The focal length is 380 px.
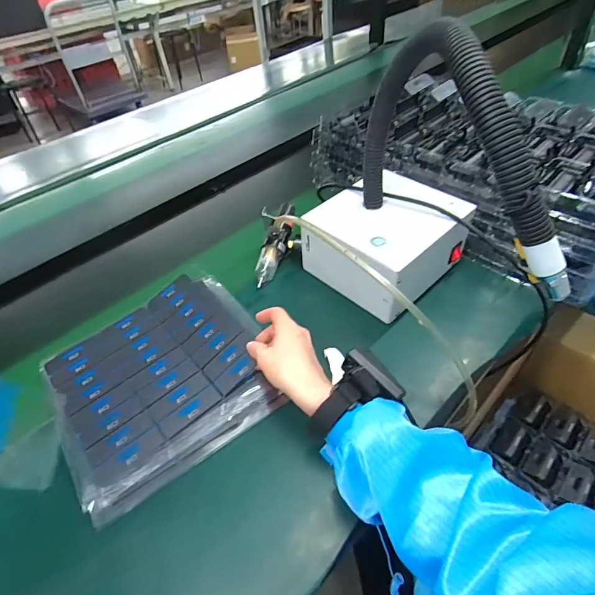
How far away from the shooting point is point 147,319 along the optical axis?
1.772ft

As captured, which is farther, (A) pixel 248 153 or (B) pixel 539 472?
(A) pixel 248 153

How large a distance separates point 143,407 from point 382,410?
0.278 meters

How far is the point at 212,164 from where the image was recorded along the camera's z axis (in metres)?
1.092

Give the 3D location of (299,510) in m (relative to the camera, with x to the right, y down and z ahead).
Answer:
(0.002, 0.236, 0.425)

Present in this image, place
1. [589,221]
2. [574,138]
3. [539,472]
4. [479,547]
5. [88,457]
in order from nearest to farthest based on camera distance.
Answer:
[479,547] < [88,457] < [589,221] < [574,138] < [539,472]

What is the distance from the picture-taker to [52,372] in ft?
1.614

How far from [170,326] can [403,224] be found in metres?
0.347

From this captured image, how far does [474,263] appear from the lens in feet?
2.037

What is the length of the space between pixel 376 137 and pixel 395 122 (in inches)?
9.44

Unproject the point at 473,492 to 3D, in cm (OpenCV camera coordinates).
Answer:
(13.9, 15.5, 30.7)

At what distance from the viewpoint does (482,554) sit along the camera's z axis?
0.947 ft

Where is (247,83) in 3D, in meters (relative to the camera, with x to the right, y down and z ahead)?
(-0.313, -1.334, 2.392)

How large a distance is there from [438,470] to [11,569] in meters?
0.427

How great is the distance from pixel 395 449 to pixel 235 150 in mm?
983

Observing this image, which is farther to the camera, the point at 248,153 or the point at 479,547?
the point at 248,153

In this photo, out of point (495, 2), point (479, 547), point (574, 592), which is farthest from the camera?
point (495, 2)

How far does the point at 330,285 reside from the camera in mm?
593

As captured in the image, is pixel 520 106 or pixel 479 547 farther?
pixel 520 106

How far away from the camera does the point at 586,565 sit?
23.3 centimetres

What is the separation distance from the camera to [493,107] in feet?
1.008

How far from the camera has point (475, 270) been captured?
2.019ft

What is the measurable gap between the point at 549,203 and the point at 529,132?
202 millimetres
